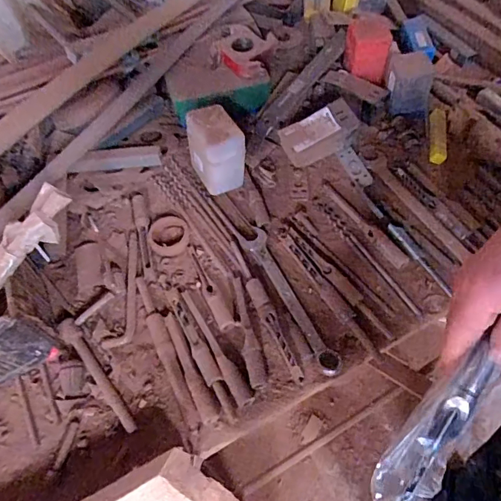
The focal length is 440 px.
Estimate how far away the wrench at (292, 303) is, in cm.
54.0
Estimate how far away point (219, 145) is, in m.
0.585
